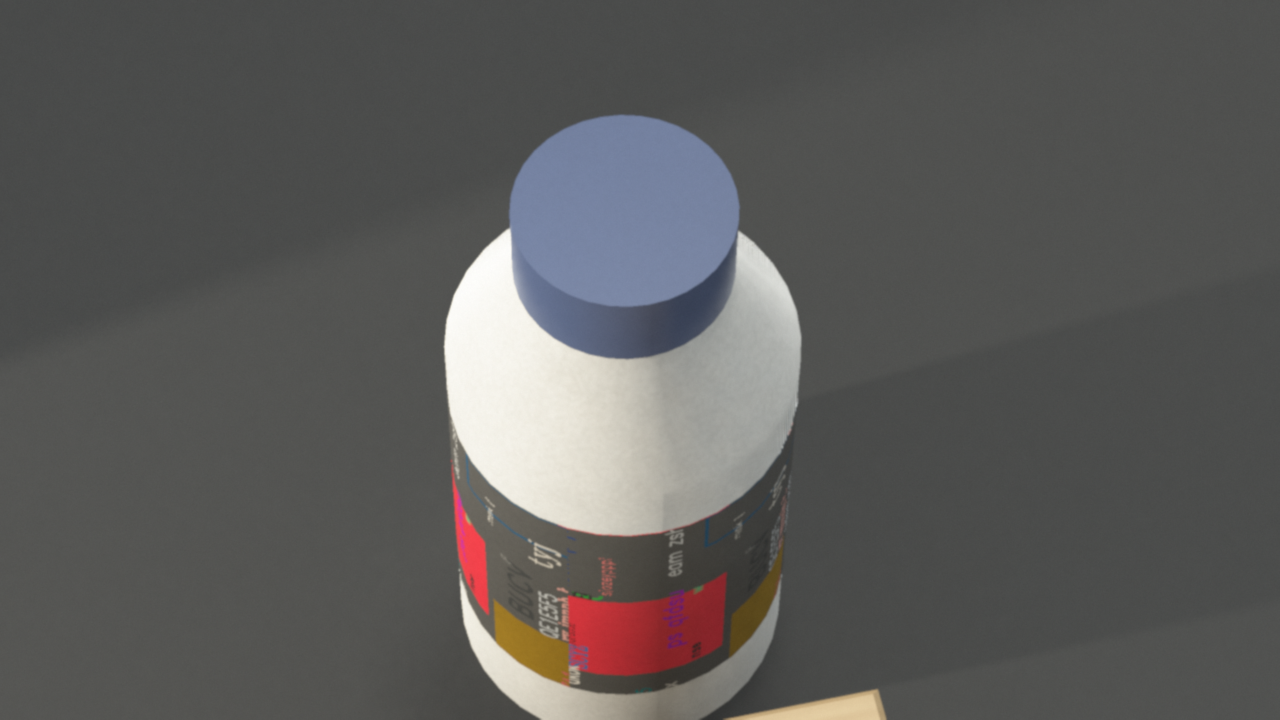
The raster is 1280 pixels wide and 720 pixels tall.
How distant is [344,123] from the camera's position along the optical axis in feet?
2.053

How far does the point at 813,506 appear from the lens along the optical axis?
0.589m

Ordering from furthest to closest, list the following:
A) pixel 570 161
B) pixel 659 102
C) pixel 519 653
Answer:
pixel 659 102
pixel 519 653
pixel 570 161

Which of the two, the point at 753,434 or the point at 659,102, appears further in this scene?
the point at 659,102

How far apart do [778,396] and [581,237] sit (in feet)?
0.135

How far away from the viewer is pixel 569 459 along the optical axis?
0.502 metres

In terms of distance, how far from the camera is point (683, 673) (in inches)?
21.75

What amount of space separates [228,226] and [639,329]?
0.147 meters

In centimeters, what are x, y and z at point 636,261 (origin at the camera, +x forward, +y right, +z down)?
(48.4, 0.0, -1.3)

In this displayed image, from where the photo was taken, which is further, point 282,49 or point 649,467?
point 282,49

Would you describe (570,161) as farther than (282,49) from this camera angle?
No

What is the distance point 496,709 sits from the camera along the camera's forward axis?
0.570 meters

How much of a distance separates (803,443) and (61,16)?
15.0 centimetres

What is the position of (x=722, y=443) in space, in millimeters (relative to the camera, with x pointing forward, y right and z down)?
(504, 11, 11)

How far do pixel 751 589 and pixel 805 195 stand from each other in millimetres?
96

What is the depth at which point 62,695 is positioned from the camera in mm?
570

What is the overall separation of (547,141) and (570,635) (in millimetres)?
83

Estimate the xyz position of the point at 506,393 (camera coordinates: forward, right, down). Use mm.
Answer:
(503, -18, 4)

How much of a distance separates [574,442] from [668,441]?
0.013m

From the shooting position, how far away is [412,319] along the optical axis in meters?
0.606

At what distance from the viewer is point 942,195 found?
0.619m

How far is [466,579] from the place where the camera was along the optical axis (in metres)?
0.557

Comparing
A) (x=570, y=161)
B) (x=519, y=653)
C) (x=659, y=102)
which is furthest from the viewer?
(x=659, y=102)
